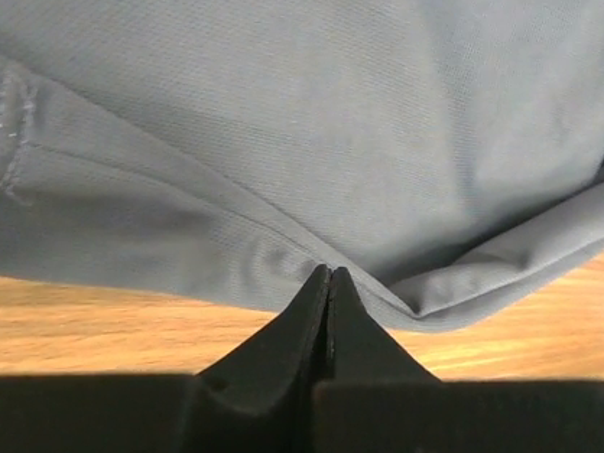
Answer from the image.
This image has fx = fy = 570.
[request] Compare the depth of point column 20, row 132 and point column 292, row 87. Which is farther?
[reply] point column 292, row 87
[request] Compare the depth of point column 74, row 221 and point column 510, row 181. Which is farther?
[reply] point column 510, row 181
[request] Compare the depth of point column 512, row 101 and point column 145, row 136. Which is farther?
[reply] point column 512, row 101
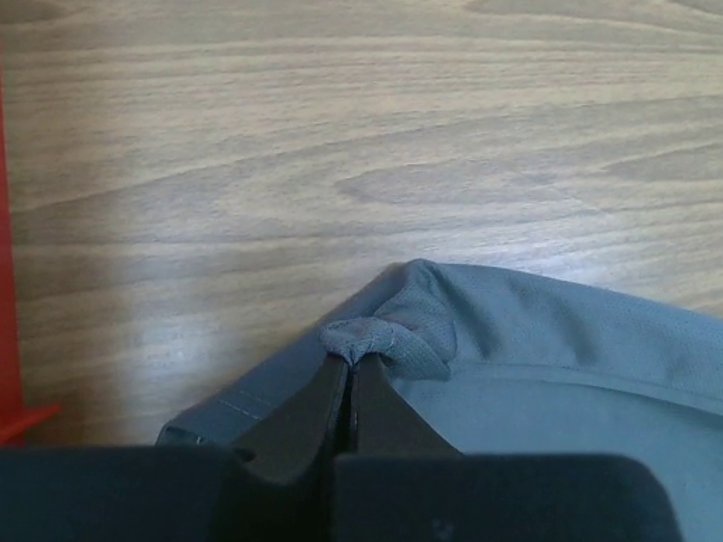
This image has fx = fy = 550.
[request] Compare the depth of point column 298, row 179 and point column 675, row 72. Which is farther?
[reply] point column 675, row 72
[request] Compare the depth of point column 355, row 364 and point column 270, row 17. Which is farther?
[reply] point column 270, row 17
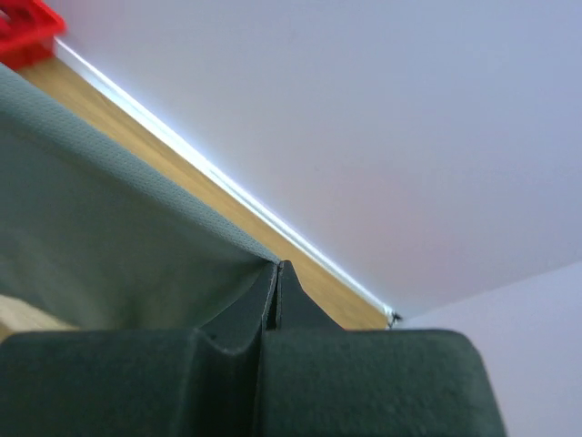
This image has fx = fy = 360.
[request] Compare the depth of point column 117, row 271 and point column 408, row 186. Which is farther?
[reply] point column 408, row 186
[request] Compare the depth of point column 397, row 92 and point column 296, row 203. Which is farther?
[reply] point column 296, row 203
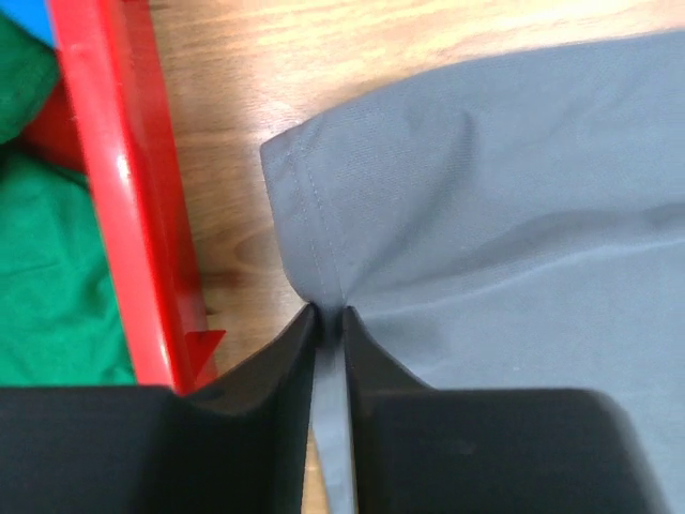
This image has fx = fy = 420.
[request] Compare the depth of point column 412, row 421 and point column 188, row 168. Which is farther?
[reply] point column 188, row 168
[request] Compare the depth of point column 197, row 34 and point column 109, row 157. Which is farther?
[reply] point column 197, row 34
